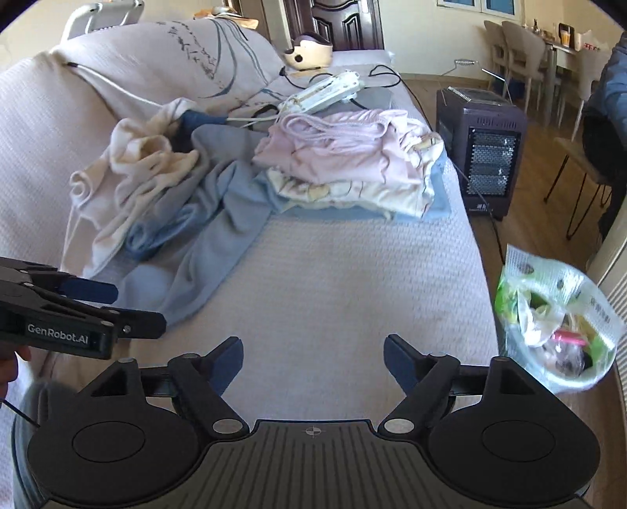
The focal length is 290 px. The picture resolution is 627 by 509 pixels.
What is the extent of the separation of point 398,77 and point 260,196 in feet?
3.29

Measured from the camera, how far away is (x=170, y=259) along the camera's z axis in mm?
367

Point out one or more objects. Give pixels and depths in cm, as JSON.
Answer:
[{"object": "dark heater", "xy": [482, 153], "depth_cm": 72.3}, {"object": "cream garment", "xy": [133, 176], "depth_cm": 34.5}, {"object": "white power strip", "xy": [325, 94], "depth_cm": 50.6}]

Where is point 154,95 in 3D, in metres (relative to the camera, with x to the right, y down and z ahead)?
(-0.406, -0.448, 0.560)

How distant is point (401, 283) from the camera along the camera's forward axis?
298mm

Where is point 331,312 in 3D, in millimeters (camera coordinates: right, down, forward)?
(16, 41, 296)

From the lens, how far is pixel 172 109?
0.51 meters

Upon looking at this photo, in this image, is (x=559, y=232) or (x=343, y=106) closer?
(x=343, y=106)

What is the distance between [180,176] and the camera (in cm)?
40.1

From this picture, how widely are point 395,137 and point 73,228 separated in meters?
0.50

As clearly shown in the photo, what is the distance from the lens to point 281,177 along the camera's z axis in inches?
14.91

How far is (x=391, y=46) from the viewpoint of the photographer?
2.38 metres

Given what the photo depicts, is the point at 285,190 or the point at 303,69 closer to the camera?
the point at 285,190

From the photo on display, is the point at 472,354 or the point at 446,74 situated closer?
the point at 472,354

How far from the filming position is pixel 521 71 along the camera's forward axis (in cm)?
148.8

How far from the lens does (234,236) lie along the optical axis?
14.08 inches

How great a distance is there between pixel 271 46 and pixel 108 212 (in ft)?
4.71

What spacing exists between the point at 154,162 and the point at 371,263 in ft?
1.13
